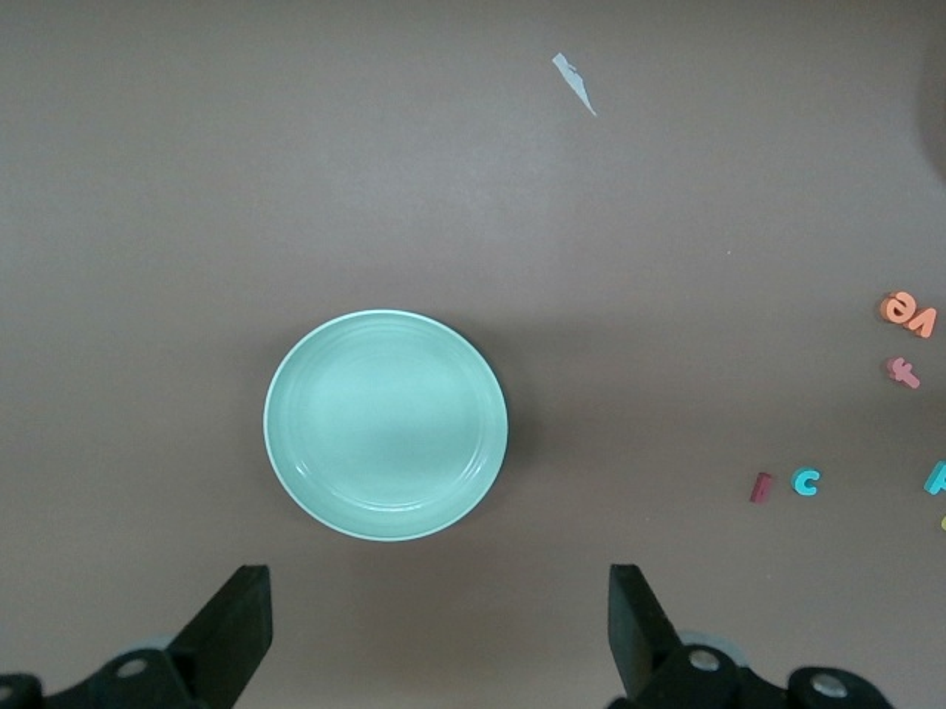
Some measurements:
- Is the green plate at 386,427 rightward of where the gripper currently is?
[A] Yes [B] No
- B
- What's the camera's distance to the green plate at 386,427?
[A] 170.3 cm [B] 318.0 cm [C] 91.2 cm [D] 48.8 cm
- D
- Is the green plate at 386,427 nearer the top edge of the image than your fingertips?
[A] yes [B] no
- A
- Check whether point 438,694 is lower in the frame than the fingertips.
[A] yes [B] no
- A
